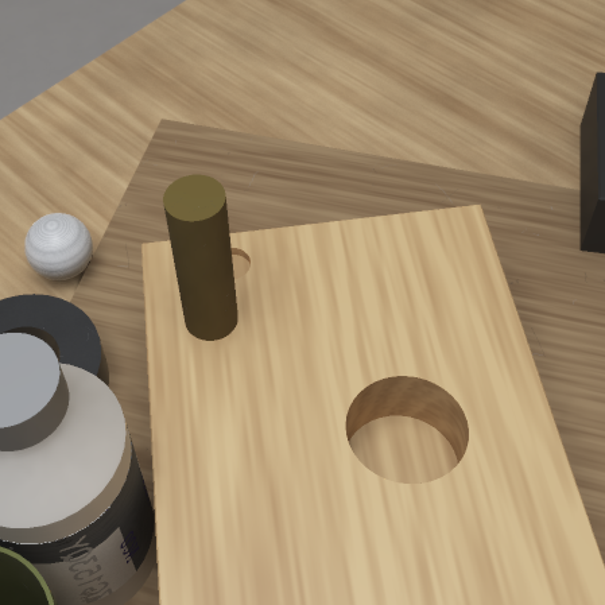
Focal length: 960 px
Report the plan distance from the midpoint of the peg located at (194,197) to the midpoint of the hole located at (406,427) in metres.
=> Roughly 0.08 m.
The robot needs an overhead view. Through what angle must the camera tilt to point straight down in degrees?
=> Roughly 36°.
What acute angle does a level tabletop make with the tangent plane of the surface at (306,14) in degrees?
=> Roughly 0°.
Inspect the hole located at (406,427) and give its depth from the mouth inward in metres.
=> Roughly 0.03 m.
